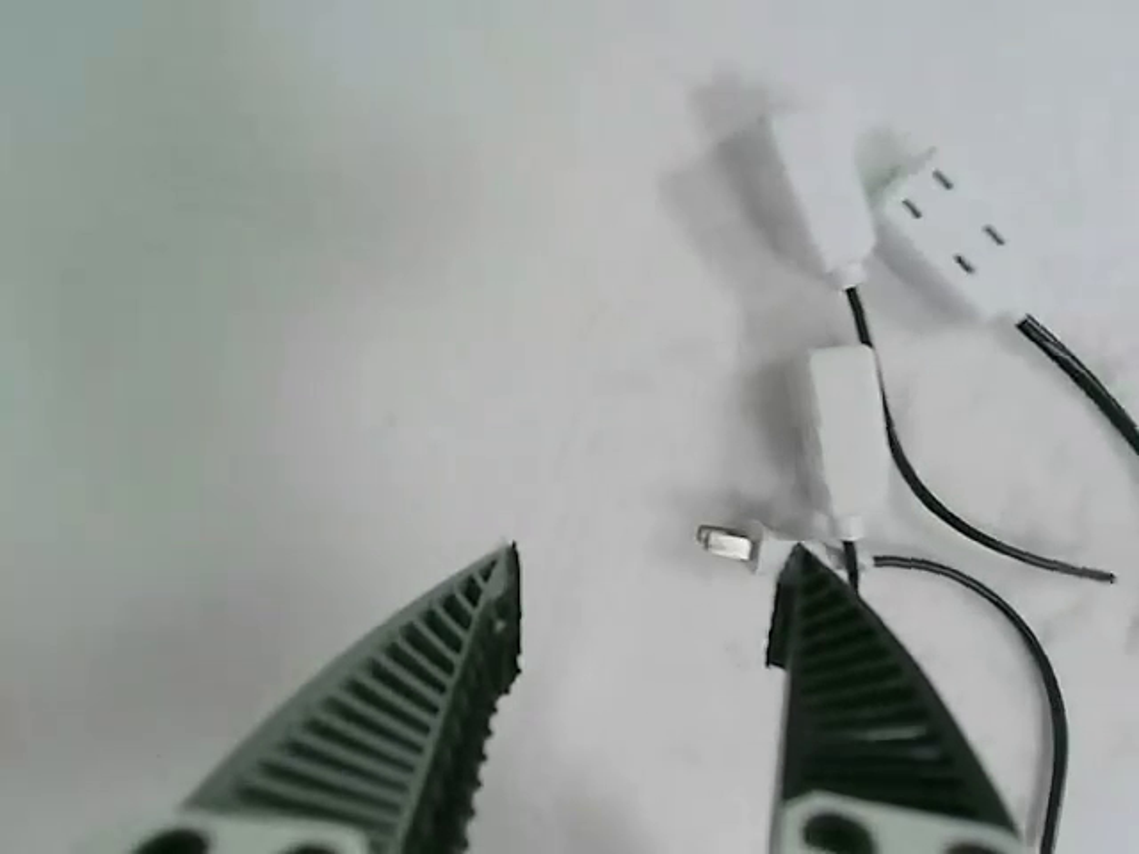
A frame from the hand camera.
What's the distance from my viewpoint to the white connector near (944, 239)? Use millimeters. 235 mm or so.
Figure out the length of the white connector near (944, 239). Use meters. Maybe 0.052 m.
